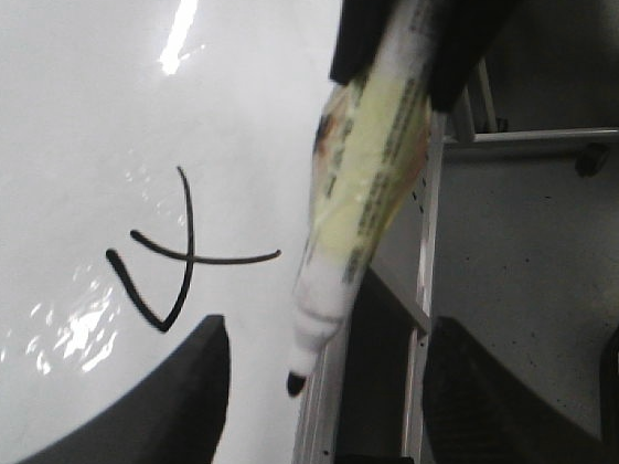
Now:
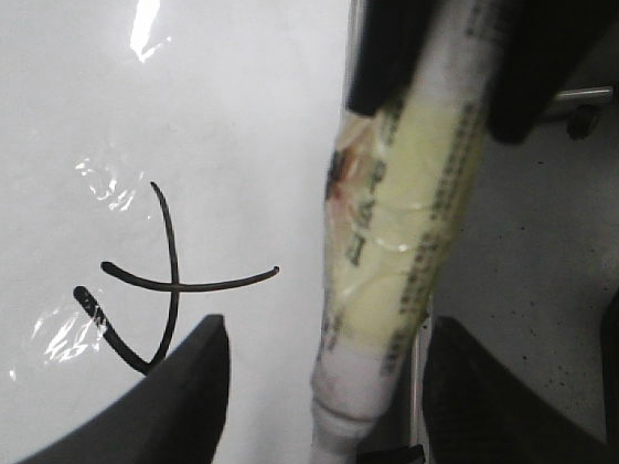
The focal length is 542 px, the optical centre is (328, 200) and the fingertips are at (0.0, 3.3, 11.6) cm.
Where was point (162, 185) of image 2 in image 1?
[186, 169]
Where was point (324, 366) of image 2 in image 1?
[302, 277]
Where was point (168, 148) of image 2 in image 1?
[193, 139]
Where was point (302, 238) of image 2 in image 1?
[303, 227]
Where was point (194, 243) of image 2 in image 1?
[210, 221]
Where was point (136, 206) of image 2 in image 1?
[163, 185]
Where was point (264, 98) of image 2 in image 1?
[280, 103]
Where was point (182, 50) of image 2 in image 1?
[213, 56]
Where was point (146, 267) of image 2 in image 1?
[167, 238]
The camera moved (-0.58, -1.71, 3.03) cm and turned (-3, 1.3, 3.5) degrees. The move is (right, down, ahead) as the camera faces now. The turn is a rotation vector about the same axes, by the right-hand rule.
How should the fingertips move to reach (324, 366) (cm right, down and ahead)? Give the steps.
In image 1: (302, 277)
Lens distortion: small
Corrected for the turn = (302, 277) rotated by (3, -1.3, -3.5) degrees = (294, 250)
Disparity in y = 250 - 366 = -116 px
Pixels from centre = 250 - 200 = 50 px
Depth = (focal length · move down - pixels from centre · move ahead) / disparity = (542 · (-1.71) - 50 · 3.03) / (-116) = (-926.82 - 151.5) / (-116) = -1078.32 / (-116) = 9.3 cm
Right of the camera = (x - centre x) · depth / focal length = (324 - 328) · 9.3 / 542 = -0.1 cm
Down from the camera = (y - centre y) · depth / focal length = (366 - 200) · 9.3 / 542 = 2.8 cm
Offset = (right, down, depth) - fingertips = (-0.1, 2.8, 9.3) - (0.0, 3.3, 11.6) = (-0.1, -0.5, -2.3) cm
Would the fingertips close on that exact spot? maybe
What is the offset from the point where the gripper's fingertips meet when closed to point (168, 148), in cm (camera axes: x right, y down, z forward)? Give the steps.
In image 1: (193, 139)
Lens distortion: small
Corrected for the turn = (193, 139) rotated by (3, -1.3, -3.5) degrees = (174, 118)
Disparity in y = 118 - 148 = -30 px
Pixels from centre = 118 - 200 = -82 px
Depth = (focal length · move down - pixels from centre · move ahead) / disparity = (542 · (-1.71) - (-82) · 3.03) / (-30) = (-926.82 - (-248.46)) / (-30) = -678.36 / (-30) = 22.6 cm
Right of the camera = (x - centre x) · depth / focal length = (168 - 328) · 22.6 / 542 = -6.7 cm
Down from the camera = (y - centre y) · depth / focal length = (148 - 200) · 22.6 / 542 = -2.2 cm
Offset = (right, down, depth) - fingertips = (-6.7, -2.2, 22.6) - (0.0, 3.3, 11.6) = (-6.7, -5.5, 11.0) cm
Would the fingertips close on that exact spot? no
